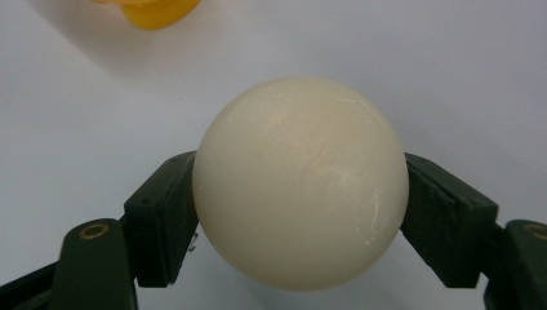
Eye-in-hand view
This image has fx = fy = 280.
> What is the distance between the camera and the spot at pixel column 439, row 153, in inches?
roughly 5.8 in
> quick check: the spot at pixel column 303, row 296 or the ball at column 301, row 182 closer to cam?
the ball at column 301, row 182
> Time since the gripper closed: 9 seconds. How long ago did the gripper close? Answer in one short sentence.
The gripper closed 9 seconds ago.
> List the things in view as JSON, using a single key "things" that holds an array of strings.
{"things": ["off-white ball", "black gripper fingers", "yellow object partly in view", "pale surface"]}
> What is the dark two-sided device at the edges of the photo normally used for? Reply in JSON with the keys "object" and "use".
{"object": "gripper", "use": "grasping and holding objects"}
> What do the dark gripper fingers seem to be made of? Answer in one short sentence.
They seem to be made of black plastic.
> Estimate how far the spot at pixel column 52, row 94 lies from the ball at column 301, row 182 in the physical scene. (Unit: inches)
roughly 6.8 in
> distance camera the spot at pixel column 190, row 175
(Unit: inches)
roughly 3.4 in
